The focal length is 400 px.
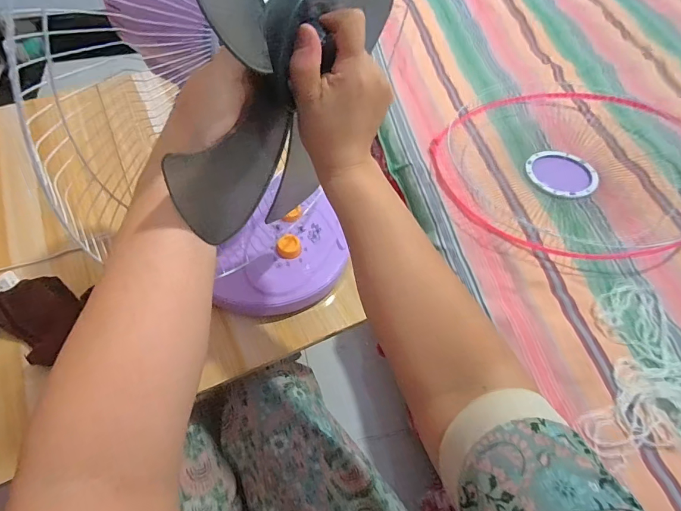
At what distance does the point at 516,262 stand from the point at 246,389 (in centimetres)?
47.0

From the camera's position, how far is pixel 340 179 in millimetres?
332

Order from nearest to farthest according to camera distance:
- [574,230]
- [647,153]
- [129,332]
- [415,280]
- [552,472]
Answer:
1. [129,332]
2. [552,472]
3. [415,280]
4. [574,230]
5. [647,153]

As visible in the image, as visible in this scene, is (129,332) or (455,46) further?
(455,46)

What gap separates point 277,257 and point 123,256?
32.4 centimetres

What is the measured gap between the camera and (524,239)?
698mm

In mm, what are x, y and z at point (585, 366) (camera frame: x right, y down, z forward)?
(337, 154, 595)

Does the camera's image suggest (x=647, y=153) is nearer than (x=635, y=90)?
Yes

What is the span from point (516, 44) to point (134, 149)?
3.603 ft

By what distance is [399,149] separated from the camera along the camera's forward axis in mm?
864

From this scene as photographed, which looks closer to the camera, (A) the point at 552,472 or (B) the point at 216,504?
(A) the point at 552,472

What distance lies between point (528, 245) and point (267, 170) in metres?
0.52

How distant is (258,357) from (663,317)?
0.60m

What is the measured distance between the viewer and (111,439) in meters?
0.20

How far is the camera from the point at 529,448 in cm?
26.5

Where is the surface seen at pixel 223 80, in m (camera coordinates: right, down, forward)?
(-0.078, -0.116, 0.259)

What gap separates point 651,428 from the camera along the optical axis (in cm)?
54.9

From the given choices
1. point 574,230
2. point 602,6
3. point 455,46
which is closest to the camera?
point 574,230

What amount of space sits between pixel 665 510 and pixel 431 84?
82.6 cm

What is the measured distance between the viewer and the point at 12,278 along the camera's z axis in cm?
50.9

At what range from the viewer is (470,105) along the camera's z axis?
89.1 cm

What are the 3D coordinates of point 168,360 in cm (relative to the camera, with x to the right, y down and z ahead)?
(-10.4, 6.3, 23.2)

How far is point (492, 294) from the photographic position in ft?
2.16
